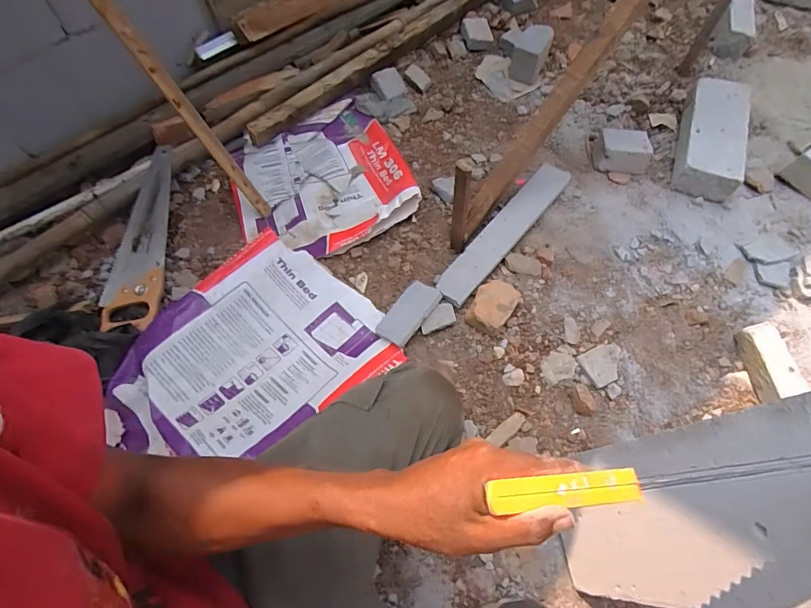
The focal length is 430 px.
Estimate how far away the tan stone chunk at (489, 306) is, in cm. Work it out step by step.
Opposite edges: (508, 283), (478, 330)
Physical size ~ 11.7 cm
Size in the image = sqrt((508 - 478)**2 + (330 - 283)**2) = 56 px
Distance = focal length * physical size / size in the image = 430 * 11.7 / 56 = 89.8 cm
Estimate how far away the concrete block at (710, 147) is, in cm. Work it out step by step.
Opposite edges: (723, 79), (704, 199)
Physical size ~ 30.1 cm
Size in the image = sqrt((723 - 704)**2 + (199 - 79)**2) = 121 px
Distance = focal length * physical size / size in the image = 430 * 30.1 / 121 = 107.0 cm
